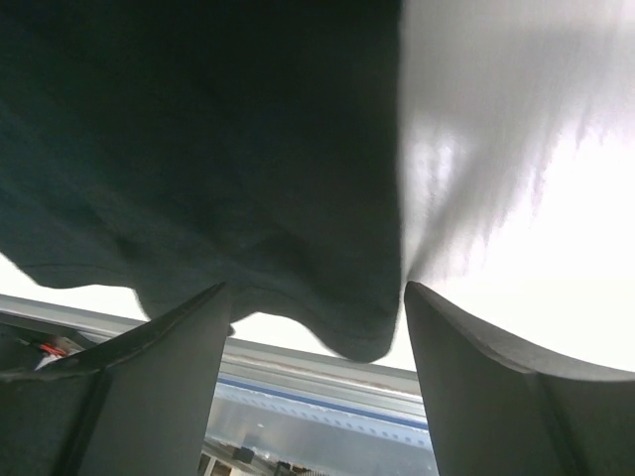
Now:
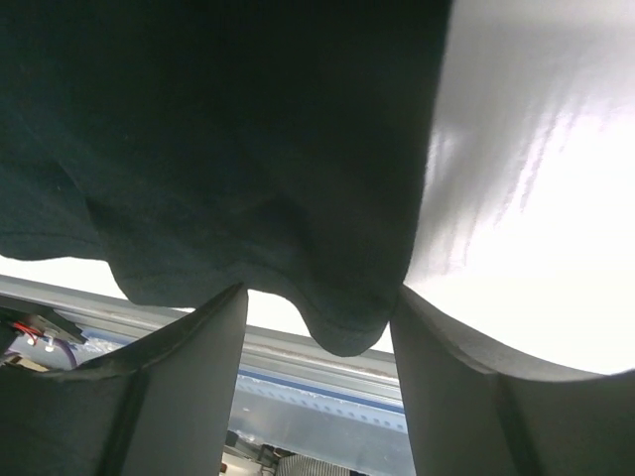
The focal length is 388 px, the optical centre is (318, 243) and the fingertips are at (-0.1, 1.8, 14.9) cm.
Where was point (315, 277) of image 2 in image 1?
[319, 294]
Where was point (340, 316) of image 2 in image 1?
[346, 326]
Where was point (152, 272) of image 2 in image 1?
[172, 297]
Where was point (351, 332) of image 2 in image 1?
[357, 340]
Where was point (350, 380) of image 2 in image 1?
[357, 394]
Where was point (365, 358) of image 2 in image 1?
[370, 373]
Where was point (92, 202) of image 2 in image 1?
[123, 238]
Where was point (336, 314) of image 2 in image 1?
[342, 325]
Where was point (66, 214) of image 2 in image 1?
[95, 248]
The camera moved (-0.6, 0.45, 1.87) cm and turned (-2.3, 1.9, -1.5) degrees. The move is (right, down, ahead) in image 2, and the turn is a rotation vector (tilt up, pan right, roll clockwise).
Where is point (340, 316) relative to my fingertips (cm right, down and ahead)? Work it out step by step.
In image 1: (346, 326)
Lens distortion: small
Without the rotation = (346, 326) rotated by (2.3, -1.9, 1.5) degrees = (331, 310)
Disparity in x = 331 - 340 = -9 px, too small to triangulate
Depth ≈ 14.8 cm
Right of the camera = (x - centre x) × depth / focal length = (340 - 318) × 14.8 / 388 = 0.8 cm
Down from the camera = (y - centre y) × depth / focal length = (316 - 243) × 14.8 / 388 = 2.8 cm
Offset = (right, down, depth) - fingertips = (0.8, 2.8, 14.8) - (-0.1, 1.8, 14.9) = (0.9, 1.0, -0.1) cm
Is that point where the fingertips would close? yes
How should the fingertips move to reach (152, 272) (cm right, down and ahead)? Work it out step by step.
In image 1: (172, 297)
Lens distortion: small
Without the rotation = (172, 297) rotated by (2.3, -1.9, 1.5) degrees = (157, 278)
Disparity in y = 278 - 272 = 6 px, too small to triangulate
Depth ≈ 15.6 cm
Right of the camera = (x - centre x) × depth / focal length = (152 - 318) × 15.6 / 388 = -6.7 cm
Down from the camera = (y - centre y) × depth / focal length = (272 - 243) × 15.6 / 388 = 1.2 cm
Offset = (right, down, depth) - fingertips = (-6.7, 1.2, 15.6) - (-0.1, 1.8, 14.9) = (-6.6, -0.6, 0.7) cm
Is that point where the fingertips would close? no
